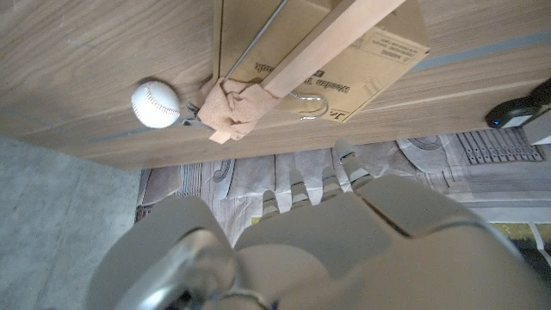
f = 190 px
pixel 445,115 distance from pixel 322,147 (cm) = 27.4
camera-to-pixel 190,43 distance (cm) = 26.7
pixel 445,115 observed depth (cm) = 39.1
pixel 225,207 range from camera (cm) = 65.4
